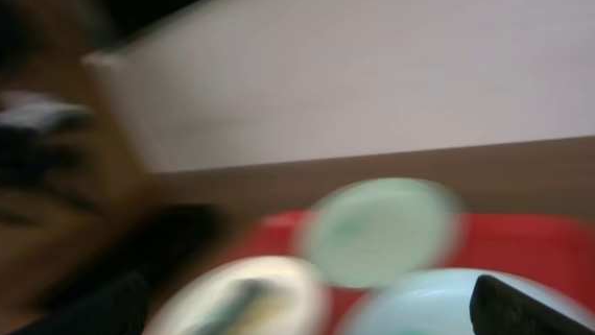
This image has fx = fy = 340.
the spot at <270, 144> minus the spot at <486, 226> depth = 18 in
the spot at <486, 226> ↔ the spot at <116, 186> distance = 38 in
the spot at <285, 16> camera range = 25 in
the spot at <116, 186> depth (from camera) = 39 in
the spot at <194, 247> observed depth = 23 in
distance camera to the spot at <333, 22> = 23 in
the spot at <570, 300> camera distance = 10 in
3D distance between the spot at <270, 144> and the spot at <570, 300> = 25 in
